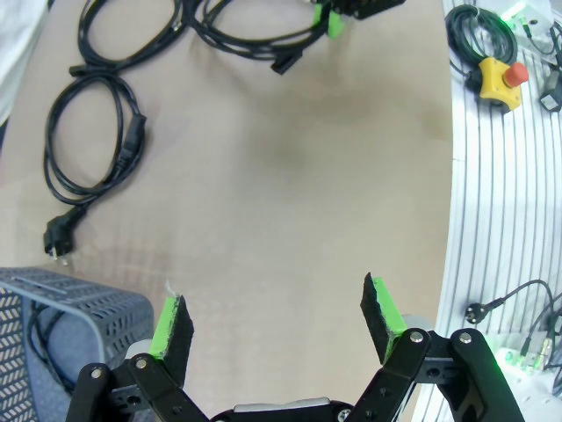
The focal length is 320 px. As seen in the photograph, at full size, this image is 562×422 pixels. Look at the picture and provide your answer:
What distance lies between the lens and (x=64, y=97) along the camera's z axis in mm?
317

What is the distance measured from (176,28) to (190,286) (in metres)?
0.30

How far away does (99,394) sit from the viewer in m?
0.07

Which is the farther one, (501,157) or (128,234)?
(501,157)

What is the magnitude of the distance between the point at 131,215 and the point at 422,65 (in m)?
0.38

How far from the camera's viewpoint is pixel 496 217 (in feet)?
1.55

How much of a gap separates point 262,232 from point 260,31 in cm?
23.5

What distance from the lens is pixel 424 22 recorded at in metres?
0.34

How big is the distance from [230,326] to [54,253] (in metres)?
0.21

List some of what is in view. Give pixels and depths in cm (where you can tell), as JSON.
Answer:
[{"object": "loose cable", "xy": [91, 132]}, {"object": "yellow button box", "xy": [499, 74], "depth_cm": 42.8}]

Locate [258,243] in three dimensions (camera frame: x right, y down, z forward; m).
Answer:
(-0.024, 0.028, 0.319)

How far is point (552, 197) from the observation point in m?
0.47

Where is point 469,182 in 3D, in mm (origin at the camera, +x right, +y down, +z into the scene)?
(317, -56, 474)

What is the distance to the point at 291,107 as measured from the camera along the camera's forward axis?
1.075 feet

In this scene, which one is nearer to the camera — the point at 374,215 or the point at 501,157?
the point at 374,215

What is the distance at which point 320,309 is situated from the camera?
0.32 m

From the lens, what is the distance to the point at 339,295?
317 mm
